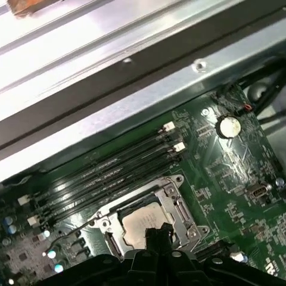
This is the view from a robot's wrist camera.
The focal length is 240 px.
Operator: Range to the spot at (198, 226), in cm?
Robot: about 22.9 centimetres
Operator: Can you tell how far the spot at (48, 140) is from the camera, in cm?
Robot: about 8.0 centimetres
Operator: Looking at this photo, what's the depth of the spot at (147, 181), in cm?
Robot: about 22.9 centimetres
